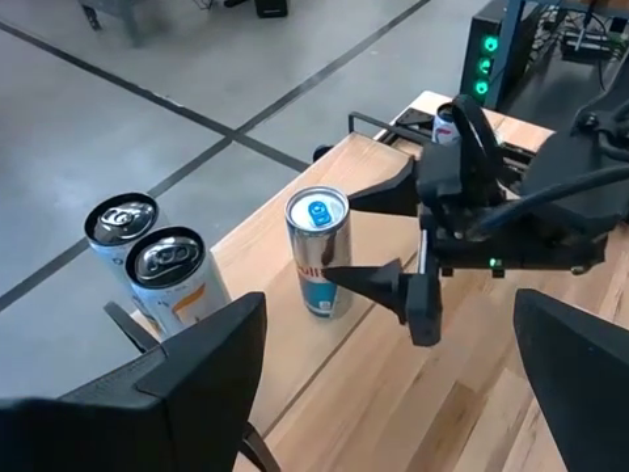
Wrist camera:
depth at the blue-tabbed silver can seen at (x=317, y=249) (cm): 34.1
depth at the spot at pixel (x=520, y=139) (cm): 81.1
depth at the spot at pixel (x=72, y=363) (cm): 155.5
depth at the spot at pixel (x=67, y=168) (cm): 229.4
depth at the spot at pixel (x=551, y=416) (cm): 8.5
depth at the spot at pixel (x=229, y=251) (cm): 50.3
